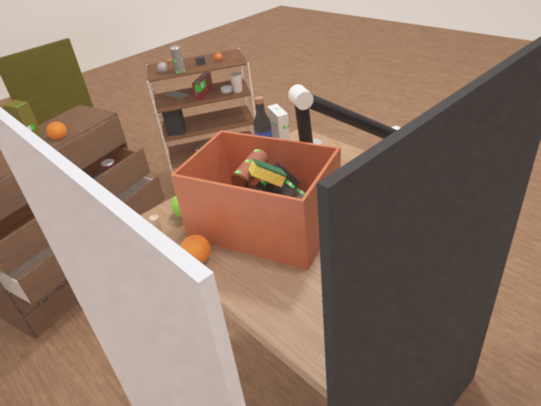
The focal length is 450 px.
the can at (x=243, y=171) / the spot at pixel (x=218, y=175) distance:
20 cm
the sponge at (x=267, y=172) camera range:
118 cm
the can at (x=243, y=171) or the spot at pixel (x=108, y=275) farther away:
The can at (x=243, y=171)
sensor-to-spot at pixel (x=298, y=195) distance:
131 cm
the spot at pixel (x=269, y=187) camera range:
122 cm
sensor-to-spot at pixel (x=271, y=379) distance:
187 cm
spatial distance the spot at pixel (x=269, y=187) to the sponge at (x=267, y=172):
6 cm
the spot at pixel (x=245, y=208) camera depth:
114 cm
